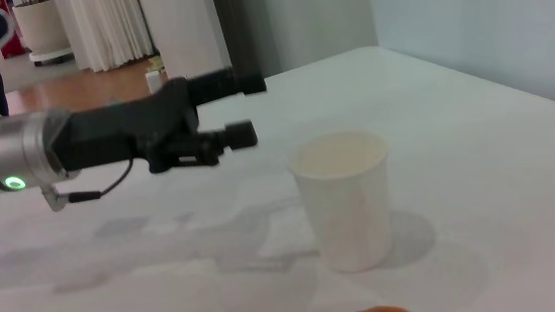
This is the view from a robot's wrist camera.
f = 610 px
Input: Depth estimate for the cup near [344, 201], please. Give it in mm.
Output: 403 mm
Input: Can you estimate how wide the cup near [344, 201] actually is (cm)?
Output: 6 cm
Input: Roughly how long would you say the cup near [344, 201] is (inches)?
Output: 4 in
